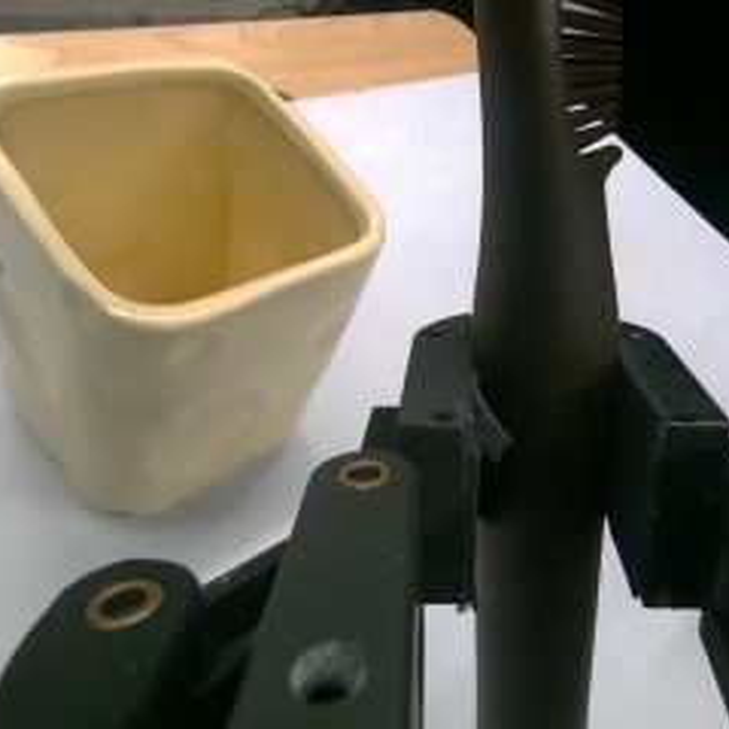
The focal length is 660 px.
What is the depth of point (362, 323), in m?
0.304
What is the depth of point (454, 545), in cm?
8.0
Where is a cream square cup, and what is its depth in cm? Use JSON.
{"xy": [177, 220], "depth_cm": 22.3}
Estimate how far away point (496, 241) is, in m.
0.087
